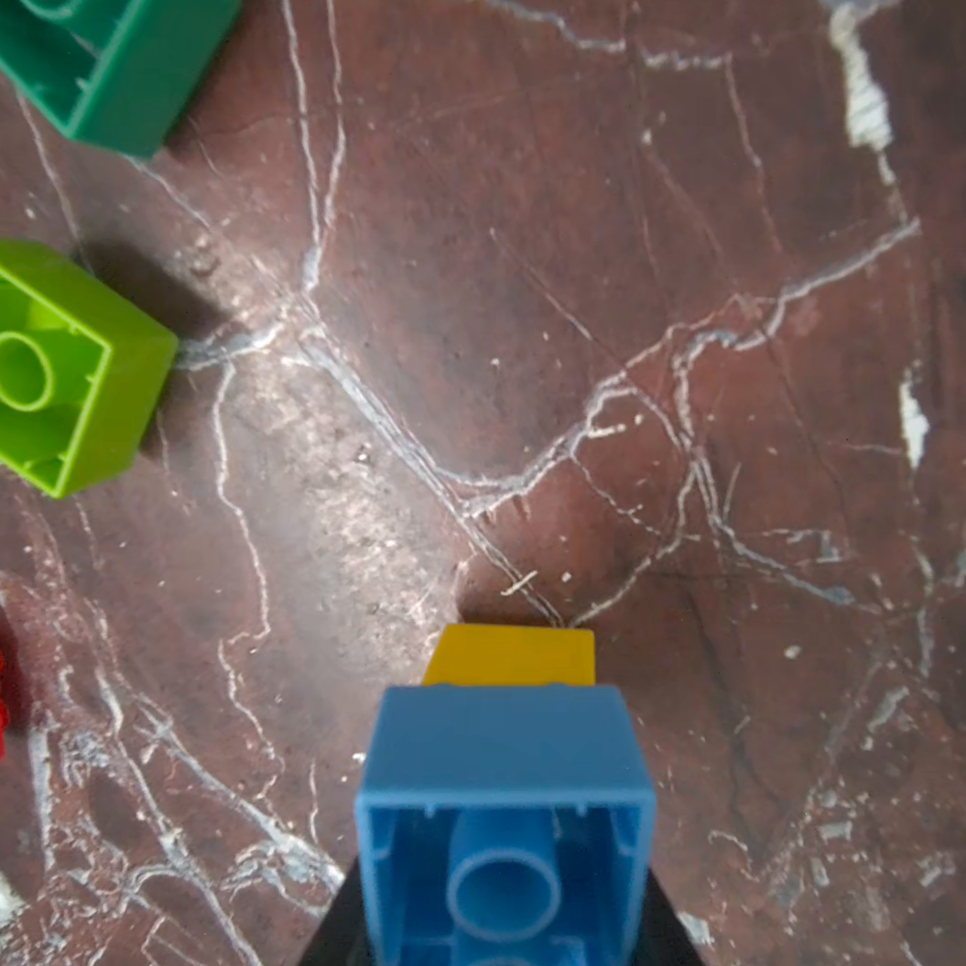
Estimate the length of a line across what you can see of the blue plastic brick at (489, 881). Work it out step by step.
Actual span ≈ 3.2 cm
Endpoints: (363, 881), (645, 881)
Span in pixels = 645 − 363 = 282 px
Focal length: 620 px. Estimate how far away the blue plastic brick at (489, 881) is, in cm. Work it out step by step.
Distance = focal length × actual span / span in pixels = 620 × 3.2 / 282 = 7.0 cm
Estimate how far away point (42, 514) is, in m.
0.146
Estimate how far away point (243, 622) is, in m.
0.147
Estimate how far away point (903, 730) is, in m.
0.131
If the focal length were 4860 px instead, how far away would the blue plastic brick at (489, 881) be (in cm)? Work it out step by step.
Distance = focal length × actual span / span in pixels = 4860 × 3.2 / 282 = 55.1 cm
